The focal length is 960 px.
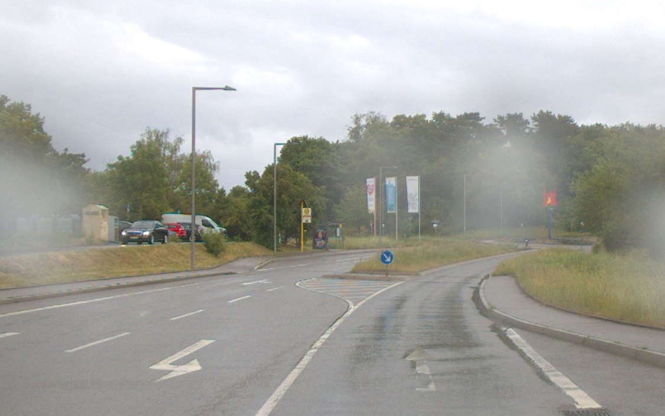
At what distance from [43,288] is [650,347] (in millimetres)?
19503

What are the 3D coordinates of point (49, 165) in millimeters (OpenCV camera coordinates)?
(-16091, -2280, 56539)

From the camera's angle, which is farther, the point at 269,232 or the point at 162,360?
the point at 269,232

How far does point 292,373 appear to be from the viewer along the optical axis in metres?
12.0

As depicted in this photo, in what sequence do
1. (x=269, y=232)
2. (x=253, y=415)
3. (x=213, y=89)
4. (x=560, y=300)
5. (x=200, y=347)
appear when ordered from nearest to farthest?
1. (x=253, y=415)
2. (x=200, y=347)
3. (x=560, y=300)
4. (x=213, y=89)
5. (x=269, y=232)

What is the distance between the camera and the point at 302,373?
470 inches

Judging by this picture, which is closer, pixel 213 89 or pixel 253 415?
pixel 253 415

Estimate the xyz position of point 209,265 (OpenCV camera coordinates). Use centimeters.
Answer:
(-607, 273, 4802)

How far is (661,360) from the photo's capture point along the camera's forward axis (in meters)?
12.8

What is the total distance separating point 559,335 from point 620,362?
4150 millimetres

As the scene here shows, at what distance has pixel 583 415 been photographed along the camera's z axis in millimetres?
9144

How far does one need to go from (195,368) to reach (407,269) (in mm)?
38397

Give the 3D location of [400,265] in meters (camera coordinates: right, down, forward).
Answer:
(3.62, 2.91, 50.54)

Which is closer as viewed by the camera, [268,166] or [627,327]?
[627,327]

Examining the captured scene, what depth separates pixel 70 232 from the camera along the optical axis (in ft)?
185

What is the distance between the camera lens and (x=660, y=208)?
4975 cm

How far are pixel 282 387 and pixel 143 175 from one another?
64012mm

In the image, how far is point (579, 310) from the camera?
20527 millimetres

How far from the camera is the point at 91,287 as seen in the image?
29.1 metres

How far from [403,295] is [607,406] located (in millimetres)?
33312

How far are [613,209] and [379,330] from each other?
2634cm

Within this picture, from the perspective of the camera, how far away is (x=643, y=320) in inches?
677

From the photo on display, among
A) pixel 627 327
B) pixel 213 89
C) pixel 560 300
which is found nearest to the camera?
pixel 627 327
